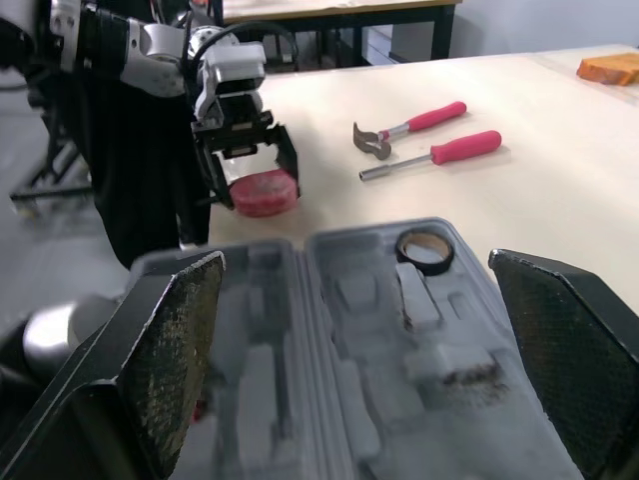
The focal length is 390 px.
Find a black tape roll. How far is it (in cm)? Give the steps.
Pixel: (424, 239)
Edges: (399, 238), (450, 264)
Size in the image = sqrt((450 - 399)**2 + (264 - 238)**2) = 57 px
Real size ~ 4.2 cm
Depth = focal length * real size / size in the image = 390 * 4.2 / 57 = 28.7 cm
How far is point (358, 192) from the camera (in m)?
0.40
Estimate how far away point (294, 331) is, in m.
0.26
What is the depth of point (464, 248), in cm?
30.3
